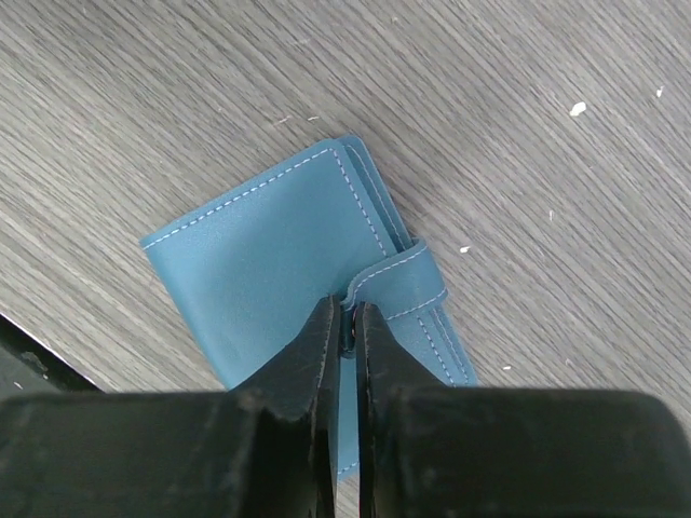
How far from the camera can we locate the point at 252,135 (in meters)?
0.158

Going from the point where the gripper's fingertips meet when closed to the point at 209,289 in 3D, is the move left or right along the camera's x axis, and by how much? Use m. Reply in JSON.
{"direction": "left", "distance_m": 0.044}

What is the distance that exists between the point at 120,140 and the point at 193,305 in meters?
0.061

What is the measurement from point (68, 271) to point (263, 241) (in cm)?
7.3

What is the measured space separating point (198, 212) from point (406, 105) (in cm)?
7.7

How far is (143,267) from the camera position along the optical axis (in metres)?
0.165

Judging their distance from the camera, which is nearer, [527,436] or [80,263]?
[527,436]

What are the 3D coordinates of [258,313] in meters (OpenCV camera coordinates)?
(-0.028, 0.018, 0.151)

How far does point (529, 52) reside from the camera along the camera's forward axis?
15.6 centimetres

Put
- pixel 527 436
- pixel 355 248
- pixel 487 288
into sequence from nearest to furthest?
pixel 527 436, pixel 355 248, pixel 487 288

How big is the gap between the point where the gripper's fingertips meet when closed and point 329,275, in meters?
0.013

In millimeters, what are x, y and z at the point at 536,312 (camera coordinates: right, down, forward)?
(71, 20, 172)

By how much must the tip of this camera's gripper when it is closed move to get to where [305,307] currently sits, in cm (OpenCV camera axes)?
(-1.4, -0.2, 0.2)

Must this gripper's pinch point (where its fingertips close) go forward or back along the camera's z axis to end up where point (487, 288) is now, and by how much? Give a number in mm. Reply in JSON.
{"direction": "forward", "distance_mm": 21}

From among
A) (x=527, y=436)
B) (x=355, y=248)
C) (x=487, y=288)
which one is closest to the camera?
(x=527, y=436)

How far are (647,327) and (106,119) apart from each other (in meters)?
0.209

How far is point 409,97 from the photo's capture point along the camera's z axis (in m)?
0.157

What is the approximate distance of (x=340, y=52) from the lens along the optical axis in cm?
15.4

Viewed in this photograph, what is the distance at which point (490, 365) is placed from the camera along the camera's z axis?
0.176 m

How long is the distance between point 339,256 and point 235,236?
1.31 inches

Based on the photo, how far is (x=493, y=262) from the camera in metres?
0.168

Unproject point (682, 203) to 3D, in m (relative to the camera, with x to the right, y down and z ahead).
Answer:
(0.124, -0.020, 0.167)

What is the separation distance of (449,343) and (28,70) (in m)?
0.164

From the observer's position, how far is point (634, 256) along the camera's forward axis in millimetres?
170

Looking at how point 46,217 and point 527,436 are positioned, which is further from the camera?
point 46,217

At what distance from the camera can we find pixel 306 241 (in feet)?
0.488
